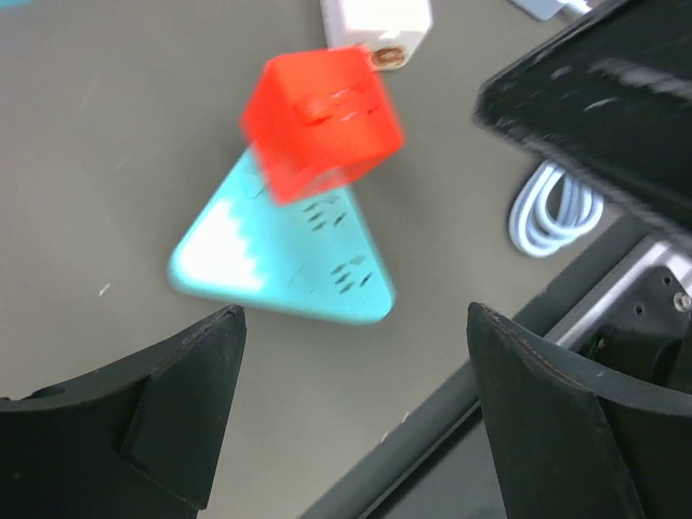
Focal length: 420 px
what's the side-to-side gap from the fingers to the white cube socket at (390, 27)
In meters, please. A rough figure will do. 0.02 right
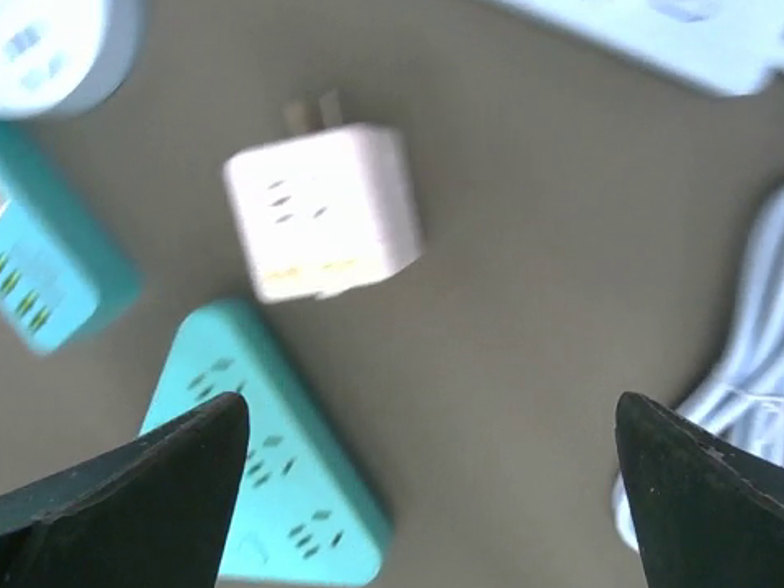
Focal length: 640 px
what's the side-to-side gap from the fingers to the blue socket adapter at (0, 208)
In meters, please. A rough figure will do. 0.20 left
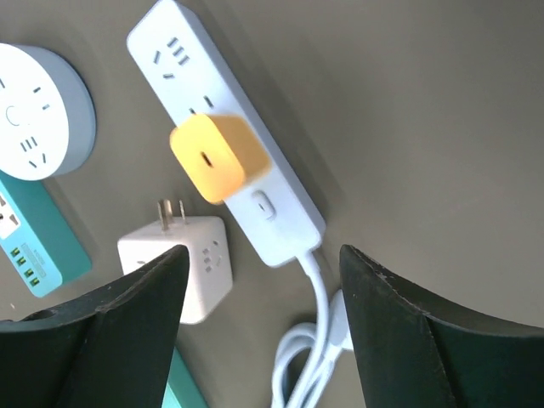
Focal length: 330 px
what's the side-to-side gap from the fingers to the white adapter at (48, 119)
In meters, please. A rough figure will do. 0.16 left
